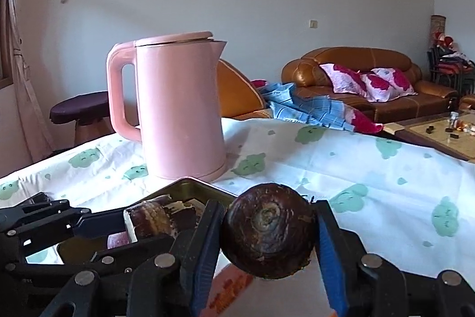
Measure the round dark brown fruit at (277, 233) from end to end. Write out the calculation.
Real size ≈ 3.8 cm
Edge pixels: (224, 217), (314, 244)
Size in pixels = √((314 − 224)² + (244 − 217)²) = 94 px
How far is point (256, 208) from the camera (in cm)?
10.8
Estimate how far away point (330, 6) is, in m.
2.85
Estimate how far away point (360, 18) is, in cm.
307.4
